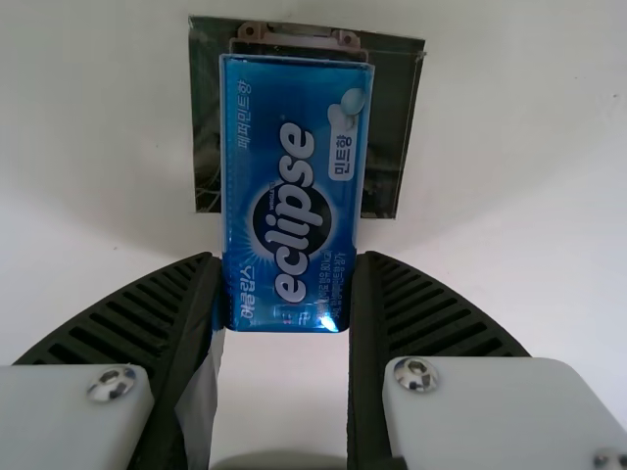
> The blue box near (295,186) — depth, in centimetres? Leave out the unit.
10.1
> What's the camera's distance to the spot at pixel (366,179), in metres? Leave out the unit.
0.132
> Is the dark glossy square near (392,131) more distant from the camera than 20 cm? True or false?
false
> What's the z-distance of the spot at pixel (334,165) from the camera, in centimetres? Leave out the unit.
10.0
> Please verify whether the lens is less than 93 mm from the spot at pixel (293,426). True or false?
false
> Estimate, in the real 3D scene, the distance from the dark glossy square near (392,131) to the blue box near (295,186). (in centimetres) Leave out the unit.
4.5
